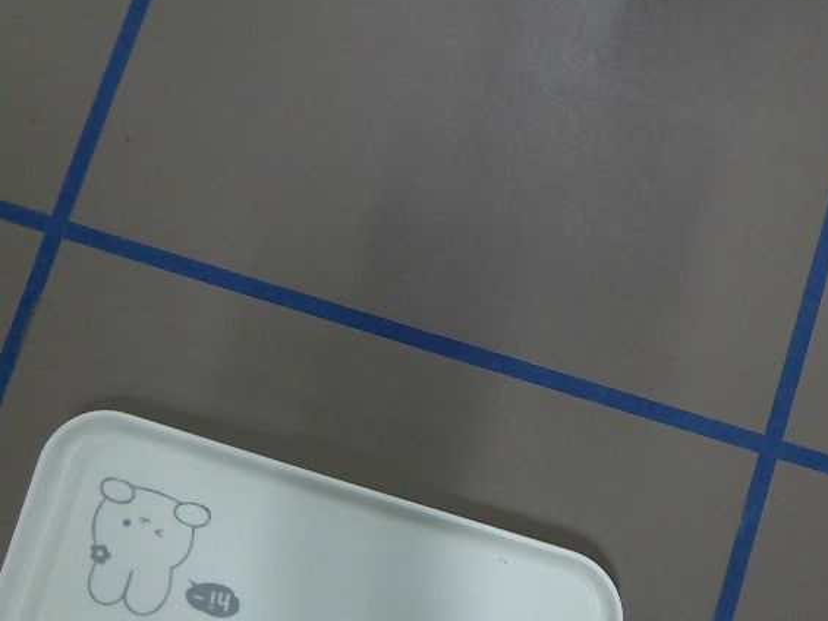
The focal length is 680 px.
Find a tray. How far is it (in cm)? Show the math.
Location: (170, 548)
Edges: (12, 540), (537, 540)
Apparent span = 537 - 12 = 525 px
Physical span ≈ 27.2 cm
Depth = focal length * physical span / apparent span = 680 * 27.2 / 525 = 35.2 cm
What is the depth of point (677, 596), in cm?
35.6
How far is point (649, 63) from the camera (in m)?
0.377
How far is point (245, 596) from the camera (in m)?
0.351
